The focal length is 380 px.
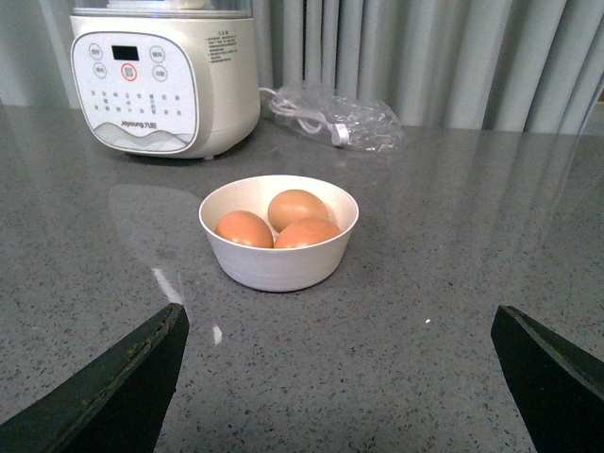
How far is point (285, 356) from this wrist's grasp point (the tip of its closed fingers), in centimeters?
13.4

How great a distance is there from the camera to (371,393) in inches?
7.93

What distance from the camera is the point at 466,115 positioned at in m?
0.680

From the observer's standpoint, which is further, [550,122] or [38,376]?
[550,122]

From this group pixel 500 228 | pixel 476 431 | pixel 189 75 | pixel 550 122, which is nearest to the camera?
pixel 476 431

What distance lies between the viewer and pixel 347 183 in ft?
1.487

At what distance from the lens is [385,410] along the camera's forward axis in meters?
0.193

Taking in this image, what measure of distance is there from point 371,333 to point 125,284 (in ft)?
0.598

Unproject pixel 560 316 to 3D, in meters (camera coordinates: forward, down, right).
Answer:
(0.256, 0.059, 0.177)

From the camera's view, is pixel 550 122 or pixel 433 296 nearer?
pixel 433 296

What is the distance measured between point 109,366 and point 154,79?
0.415m

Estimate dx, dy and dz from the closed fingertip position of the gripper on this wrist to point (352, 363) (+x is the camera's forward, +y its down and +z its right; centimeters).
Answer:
(11.8, 5.5, 2.1)

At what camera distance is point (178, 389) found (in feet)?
0.662

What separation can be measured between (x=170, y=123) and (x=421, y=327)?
1.175ft

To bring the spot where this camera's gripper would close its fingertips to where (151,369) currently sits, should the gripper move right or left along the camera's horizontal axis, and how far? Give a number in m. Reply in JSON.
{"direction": "left", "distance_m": 0.041}

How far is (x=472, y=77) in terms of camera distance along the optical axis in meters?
0.643

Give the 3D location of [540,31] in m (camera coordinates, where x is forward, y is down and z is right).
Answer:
(0.582, -0.312, 0.371)

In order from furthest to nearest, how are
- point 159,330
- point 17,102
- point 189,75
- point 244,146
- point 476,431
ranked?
1. point 17,102
2. point 244,146
3. point 189,75
4. point 476,431
5. point 159,330

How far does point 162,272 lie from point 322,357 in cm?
14.7

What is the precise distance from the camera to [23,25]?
2.287 feet

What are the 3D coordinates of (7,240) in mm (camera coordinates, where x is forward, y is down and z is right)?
(331, 8, -263)

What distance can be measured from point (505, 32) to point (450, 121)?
159mm

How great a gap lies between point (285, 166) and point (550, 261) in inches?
12.53

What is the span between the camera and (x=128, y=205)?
15.47 inches

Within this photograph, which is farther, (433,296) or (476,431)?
(433,296)

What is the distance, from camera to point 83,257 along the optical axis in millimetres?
309

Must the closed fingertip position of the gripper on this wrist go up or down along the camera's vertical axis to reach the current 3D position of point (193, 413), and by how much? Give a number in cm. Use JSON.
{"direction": "down", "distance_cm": 7.0}
